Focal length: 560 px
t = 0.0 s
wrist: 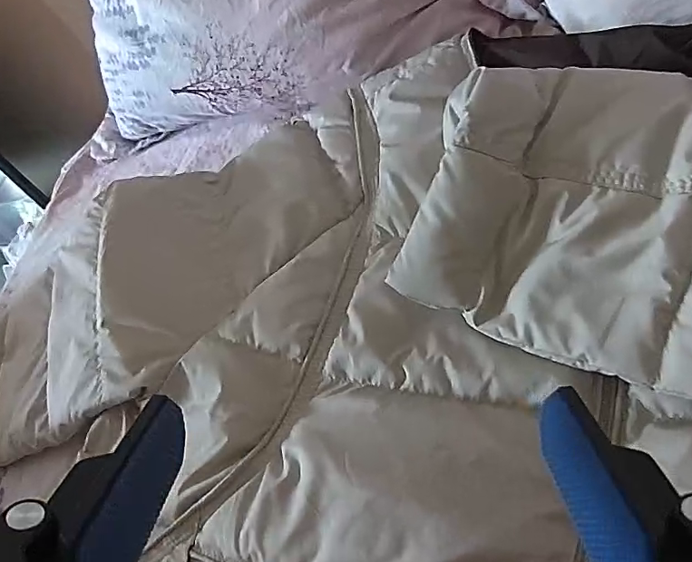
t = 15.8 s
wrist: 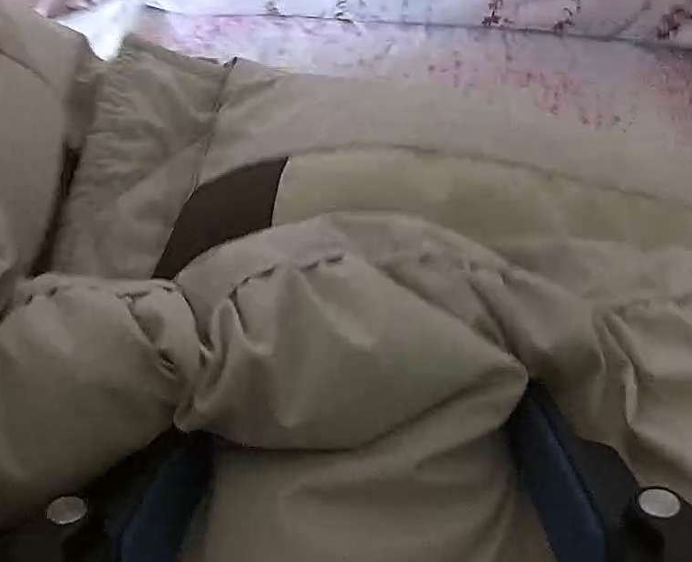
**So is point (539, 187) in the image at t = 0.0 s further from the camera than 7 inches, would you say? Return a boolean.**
True

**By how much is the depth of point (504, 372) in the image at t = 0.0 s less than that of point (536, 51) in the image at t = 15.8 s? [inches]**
1.6

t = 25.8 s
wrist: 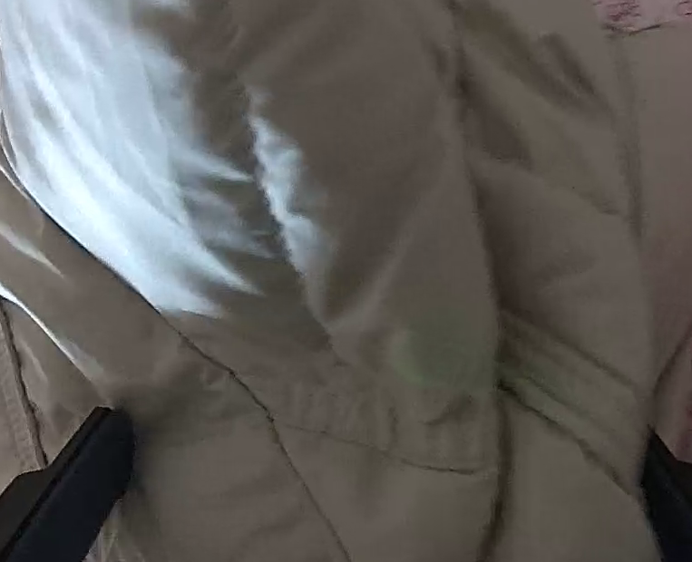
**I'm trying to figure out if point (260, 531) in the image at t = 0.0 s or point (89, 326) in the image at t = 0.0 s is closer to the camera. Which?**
point (260, 531) in the image at t = 0.0 s

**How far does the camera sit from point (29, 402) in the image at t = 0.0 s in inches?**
14.9

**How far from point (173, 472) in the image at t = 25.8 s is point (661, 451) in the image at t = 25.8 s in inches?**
3.7

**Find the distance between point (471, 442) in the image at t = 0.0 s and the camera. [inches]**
8.4

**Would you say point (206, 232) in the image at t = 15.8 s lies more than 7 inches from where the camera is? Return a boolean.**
False

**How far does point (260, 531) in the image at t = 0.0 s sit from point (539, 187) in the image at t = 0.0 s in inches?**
7.8

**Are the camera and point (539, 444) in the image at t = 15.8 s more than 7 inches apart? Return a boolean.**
False

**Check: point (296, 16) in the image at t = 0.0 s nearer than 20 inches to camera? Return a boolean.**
True

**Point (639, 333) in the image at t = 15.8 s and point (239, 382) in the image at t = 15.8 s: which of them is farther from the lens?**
point (639, 333) in the image at t = 15.8 s

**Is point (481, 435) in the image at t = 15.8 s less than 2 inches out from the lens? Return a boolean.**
False

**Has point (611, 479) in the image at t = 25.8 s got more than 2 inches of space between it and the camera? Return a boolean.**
True

